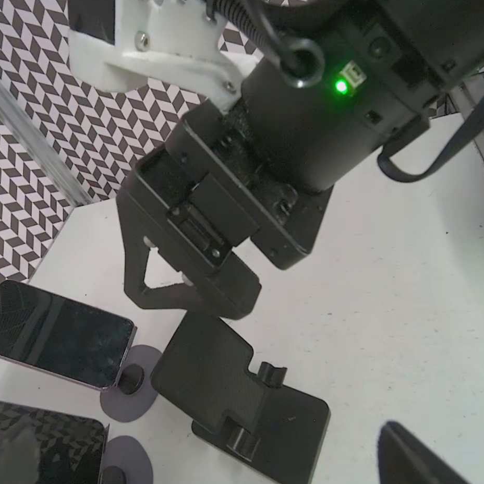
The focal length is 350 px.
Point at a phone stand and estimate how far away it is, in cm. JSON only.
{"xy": [254, 416], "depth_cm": 27.8}
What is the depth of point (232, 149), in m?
0.131
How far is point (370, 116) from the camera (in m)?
0.115
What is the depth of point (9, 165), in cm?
68.0
